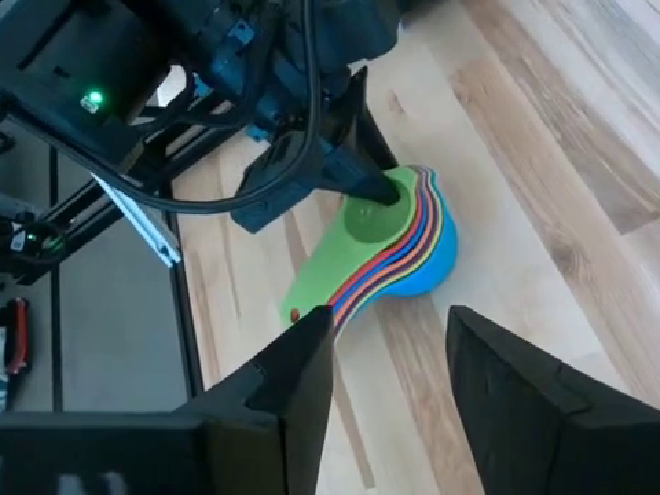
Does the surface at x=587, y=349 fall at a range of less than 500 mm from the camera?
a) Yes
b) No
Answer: a) Yes
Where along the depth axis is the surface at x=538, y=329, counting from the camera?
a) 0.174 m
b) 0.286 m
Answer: b) 0.286 m
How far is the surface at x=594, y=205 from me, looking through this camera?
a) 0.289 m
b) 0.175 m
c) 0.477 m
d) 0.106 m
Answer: a) 0.289 m
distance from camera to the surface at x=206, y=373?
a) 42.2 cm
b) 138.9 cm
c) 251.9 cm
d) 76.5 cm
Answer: a) 42.2 cm
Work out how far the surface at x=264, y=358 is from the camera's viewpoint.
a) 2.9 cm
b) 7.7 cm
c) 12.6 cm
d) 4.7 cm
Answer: b) 7.7 cm
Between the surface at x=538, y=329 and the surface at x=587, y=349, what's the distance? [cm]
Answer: 3.1 cm.
